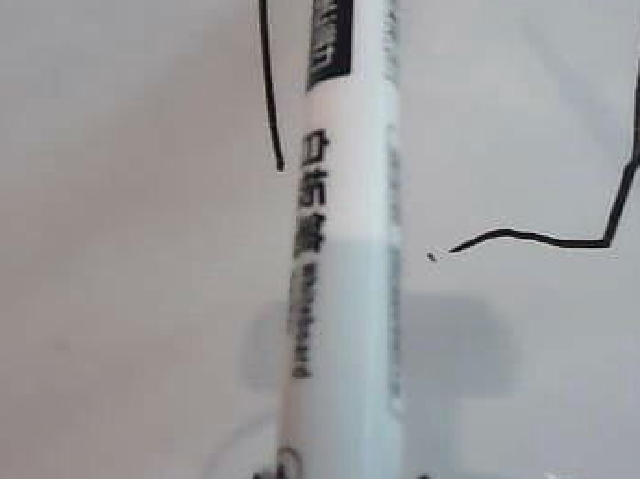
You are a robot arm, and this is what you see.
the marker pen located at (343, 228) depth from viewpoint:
11.3 cm
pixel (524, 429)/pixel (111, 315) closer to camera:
pixel (524, 429)
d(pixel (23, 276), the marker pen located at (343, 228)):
31.2 cm
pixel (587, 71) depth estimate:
31.4 cm
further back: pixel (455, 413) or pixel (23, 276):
pixel (23, 276)
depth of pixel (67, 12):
37.4 cm
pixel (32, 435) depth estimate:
42.7 cm
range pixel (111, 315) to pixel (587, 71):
22.5 cm
